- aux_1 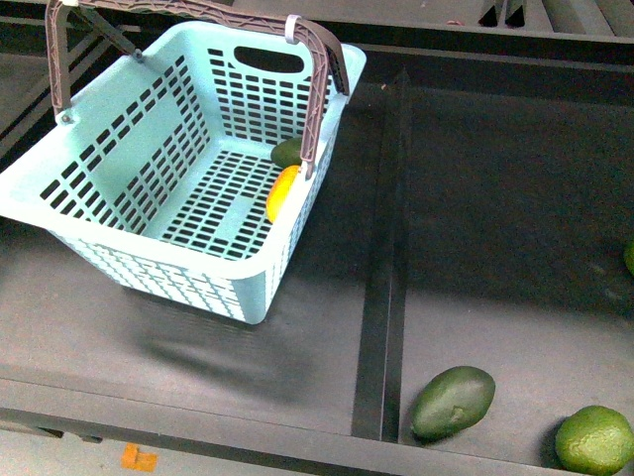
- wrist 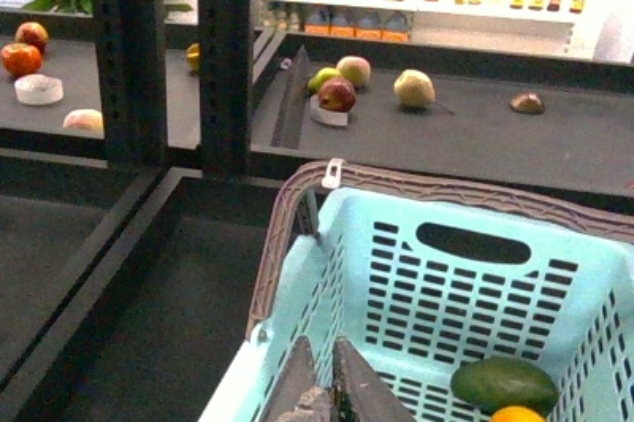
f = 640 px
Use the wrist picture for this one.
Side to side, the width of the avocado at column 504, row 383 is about 5cm.
